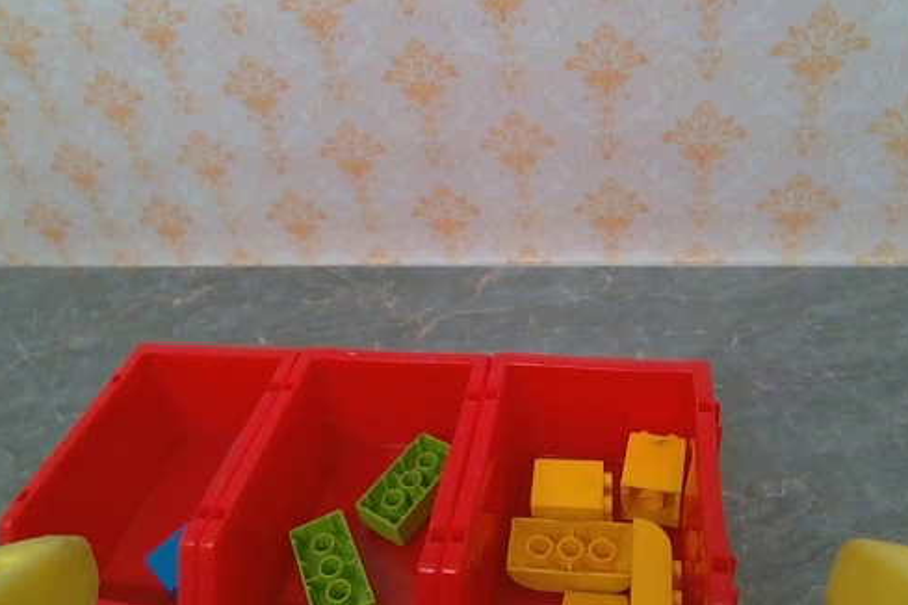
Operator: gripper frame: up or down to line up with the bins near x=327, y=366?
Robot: Down.
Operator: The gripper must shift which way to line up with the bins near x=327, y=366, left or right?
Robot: Left.
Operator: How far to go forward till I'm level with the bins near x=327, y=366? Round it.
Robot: 12 in.
